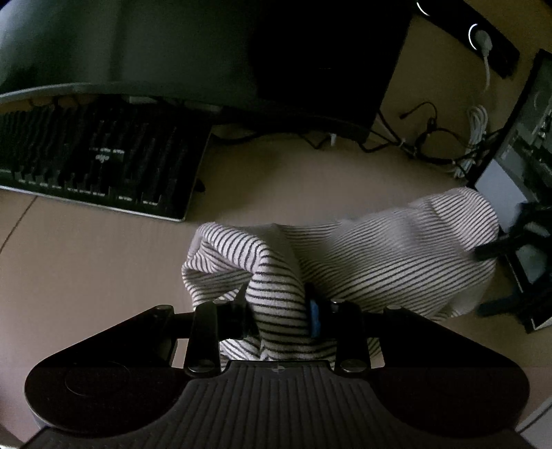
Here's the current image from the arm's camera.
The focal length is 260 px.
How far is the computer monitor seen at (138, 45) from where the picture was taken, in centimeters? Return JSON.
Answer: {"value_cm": 19.4}
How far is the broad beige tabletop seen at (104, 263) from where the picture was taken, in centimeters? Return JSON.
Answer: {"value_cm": 19.1}
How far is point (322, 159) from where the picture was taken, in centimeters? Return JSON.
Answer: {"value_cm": 37.5}
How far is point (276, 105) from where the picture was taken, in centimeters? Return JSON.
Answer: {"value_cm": 24.4}
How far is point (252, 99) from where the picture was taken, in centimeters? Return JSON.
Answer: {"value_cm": 24.1}
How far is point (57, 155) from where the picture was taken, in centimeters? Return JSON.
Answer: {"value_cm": 21.4}
